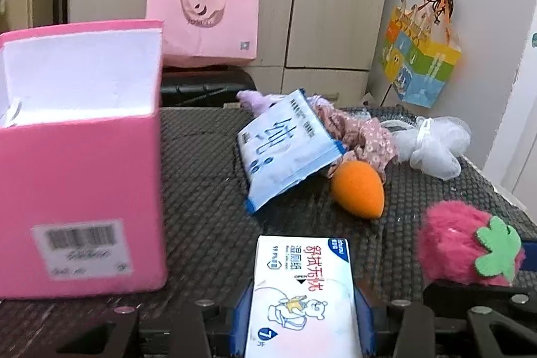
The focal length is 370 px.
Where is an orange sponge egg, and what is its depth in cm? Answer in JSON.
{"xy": [356, 186], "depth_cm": 28.4}
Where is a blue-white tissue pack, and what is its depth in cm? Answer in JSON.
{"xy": [287, 143], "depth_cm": 29.5}
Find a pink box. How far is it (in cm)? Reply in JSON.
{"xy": [28, 148], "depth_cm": 12.8}
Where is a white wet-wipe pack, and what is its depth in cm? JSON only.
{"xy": [301, 342], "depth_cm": 12.0}
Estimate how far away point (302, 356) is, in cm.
11.5
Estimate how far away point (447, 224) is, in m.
0.171
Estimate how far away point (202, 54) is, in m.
0.916
